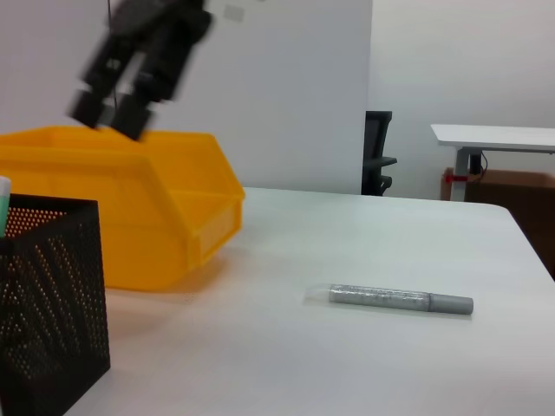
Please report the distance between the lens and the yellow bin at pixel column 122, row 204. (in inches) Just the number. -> 16.6
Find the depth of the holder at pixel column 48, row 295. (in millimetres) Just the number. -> 270
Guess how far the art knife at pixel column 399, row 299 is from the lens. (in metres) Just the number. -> 0.425
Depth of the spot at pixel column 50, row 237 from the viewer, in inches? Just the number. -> 10.5
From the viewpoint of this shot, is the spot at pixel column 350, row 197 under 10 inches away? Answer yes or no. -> no
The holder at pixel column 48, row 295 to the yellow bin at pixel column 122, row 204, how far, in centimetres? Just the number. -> 15.9
